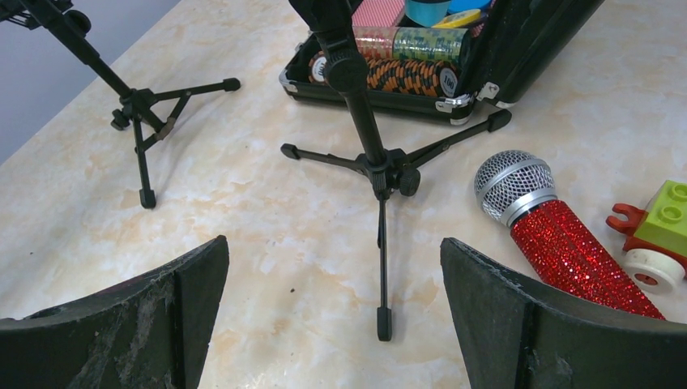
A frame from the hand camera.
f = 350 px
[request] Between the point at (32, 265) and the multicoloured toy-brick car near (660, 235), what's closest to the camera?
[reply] multicoloured toy-brick car near (660, 235)
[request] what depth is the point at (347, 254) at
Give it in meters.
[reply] 0.284
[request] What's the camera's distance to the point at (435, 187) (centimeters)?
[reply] 29.4
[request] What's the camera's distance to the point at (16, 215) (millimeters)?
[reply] 455
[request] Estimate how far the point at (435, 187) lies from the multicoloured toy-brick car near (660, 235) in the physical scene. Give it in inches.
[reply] 5.7
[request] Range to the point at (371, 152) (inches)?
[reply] 10.0
